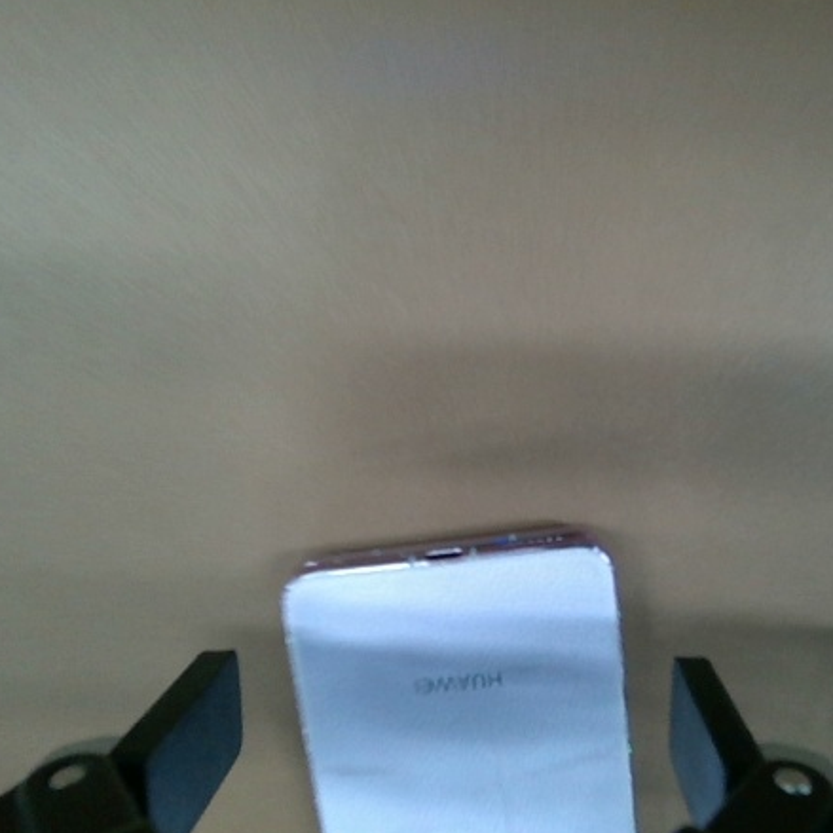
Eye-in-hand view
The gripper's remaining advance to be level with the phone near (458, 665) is 0.8cm.
